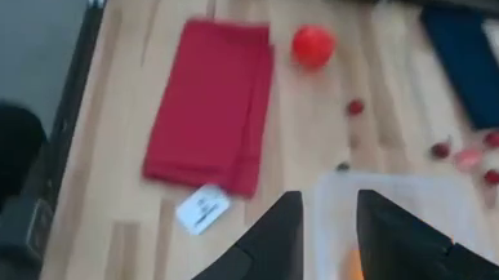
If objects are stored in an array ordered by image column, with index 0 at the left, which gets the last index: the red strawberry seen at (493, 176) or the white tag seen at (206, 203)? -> The red strawberry.
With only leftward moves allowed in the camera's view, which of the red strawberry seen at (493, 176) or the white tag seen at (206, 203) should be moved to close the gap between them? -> The red strawberry.
